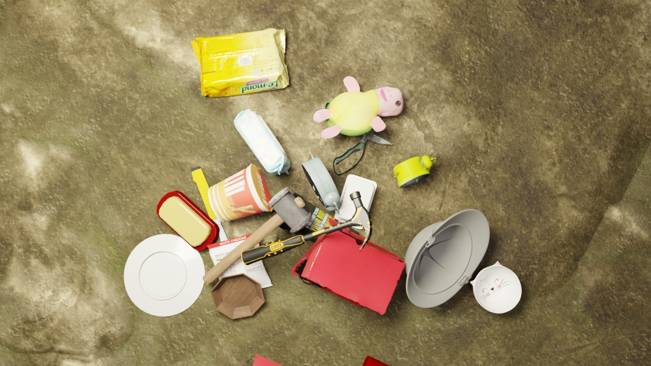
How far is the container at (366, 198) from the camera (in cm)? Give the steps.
Opposite edges: (357, 175), (342, 222)
Real size parallel to the image plane ≈ 12.5 cm
Apparent size = √((357 − 342)² + (222 − 175)²) = 49 px
Focal length ≈ 470 px
Depth = focal length × real size ÷ apparent size = 470 × 12.5 ÷ 49 = 119.9 cm
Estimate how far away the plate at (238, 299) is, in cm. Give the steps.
Opposite edges: (211, 296), (264, 296)
Real size parallel to the image plane ≈ 13.0 cm
Apparent size = 264 − 211 = 53 px
Depth = focal length × real size ÷ apparent size = 470 × 13.0 ÷ 53 = 115.3 cm
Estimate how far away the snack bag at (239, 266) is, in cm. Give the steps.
Opposite edges: (245, 234), (264, 288)
Real size parallel to the image plane ≈ 14.4 cm
Apparent size = √((264 − 245)² + (288 − 234)²) = 57 px
Depth = focal length × real size ÷ apparent size = 470 × 14.4 ÷ 57 = 118.7 cm
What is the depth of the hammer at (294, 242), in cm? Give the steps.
Opposite edges: (244, 263), (361, 200)
Real size parallel to the image plane ≈ 29.3 cm
Apparent size = √((361 − 244)² + (263 − 200)²) = 133 px
Depth = focal length × real size ÷ apparent size = 470 × 29.3 ÷ 133 = 103.5 cm
